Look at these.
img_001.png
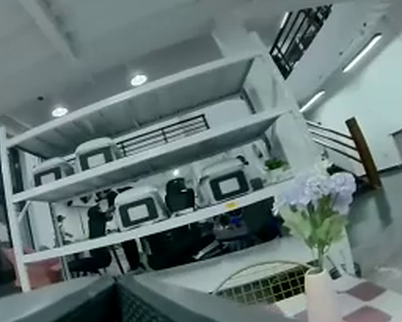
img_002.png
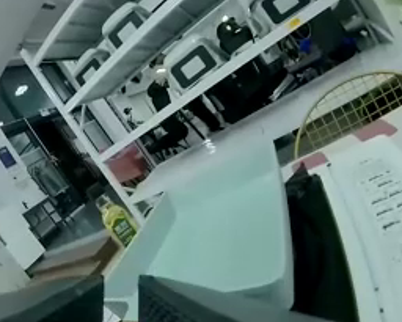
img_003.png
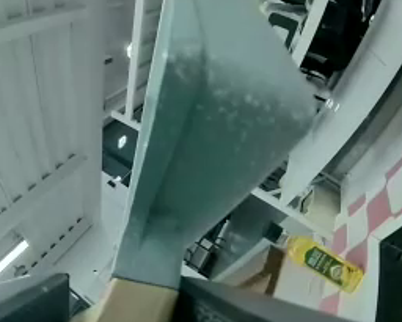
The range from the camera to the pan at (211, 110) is 0.2 ft.
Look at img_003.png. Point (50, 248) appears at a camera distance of 11.5 ft.
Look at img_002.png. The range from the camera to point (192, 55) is 4.0 ft.
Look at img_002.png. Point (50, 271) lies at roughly 8.2 ft from the camera.
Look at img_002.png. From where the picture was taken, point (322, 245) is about 0.6 ft away.
